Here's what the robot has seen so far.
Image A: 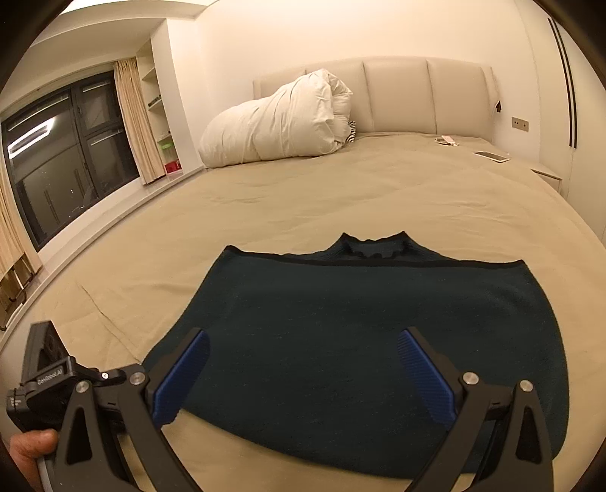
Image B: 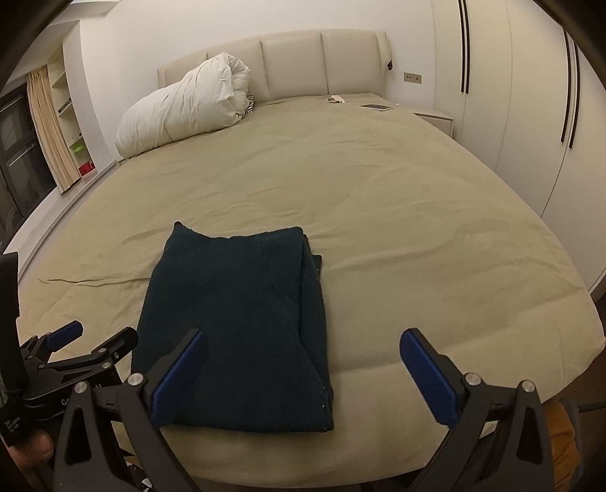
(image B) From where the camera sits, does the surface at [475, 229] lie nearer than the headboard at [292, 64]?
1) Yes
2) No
1
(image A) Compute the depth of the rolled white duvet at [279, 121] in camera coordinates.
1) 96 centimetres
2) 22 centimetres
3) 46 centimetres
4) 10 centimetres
1
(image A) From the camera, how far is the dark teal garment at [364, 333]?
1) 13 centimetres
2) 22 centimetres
2
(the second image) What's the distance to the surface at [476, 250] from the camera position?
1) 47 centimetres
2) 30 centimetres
2
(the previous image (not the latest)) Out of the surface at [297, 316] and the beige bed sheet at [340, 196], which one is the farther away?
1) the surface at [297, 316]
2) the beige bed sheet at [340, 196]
2
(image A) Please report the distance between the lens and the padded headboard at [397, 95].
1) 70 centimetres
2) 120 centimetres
2
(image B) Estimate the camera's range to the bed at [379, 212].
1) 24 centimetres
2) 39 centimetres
2
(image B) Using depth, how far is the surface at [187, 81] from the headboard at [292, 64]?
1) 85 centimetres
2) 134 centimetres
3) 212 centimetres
1
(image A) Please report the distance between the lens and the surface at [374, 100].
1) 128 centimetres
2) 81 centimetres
1
